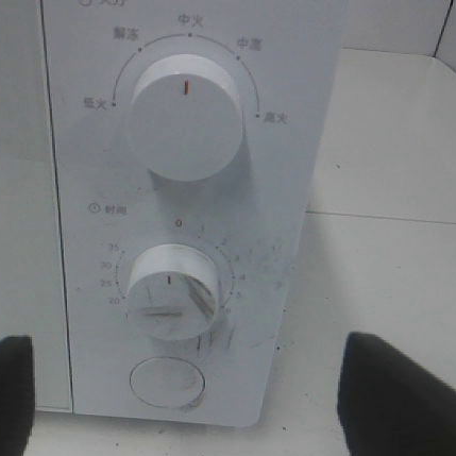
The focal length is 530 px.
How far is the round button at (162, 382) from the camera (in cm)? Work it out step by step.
Real size ≈ 3.6 cm
Edges: (130, 382), (204, 382)
Size in pixels = 204 − 130 = 74 px
Depth = focal length × real size / size in pixels = 530 × 3.6 / 74 = 25.8 cm
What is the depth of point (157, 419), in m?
0.270
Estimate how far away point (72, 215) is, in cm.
20.4
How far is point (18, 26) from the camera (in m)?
0.168
